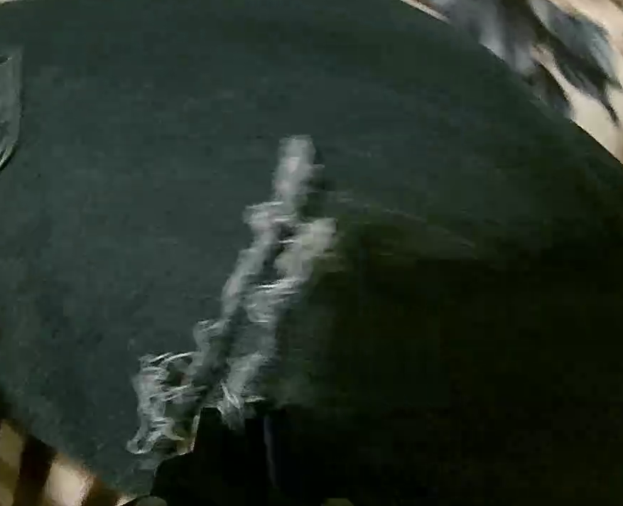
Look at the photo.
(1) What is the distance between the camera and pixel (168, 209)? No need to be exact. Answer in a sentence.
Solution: The distance between the lens and pixel (168, 209) is 16 cm.
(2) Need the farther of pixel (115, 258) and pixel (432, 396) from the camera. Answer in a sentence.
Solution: From the camera's viewpoint, the farther of pixel (115, 258) and pixel (432, 396) is pixel (115, 258).
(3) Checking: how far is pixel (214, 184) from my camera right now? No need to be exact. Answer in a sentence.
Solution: The estimated depth of pixel (214, 184) from the camera is 16 cm.
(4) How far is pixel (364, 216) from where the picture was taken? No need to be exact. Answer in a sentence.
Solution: The range from the camera to pixel (364, 216) is 15 cm.
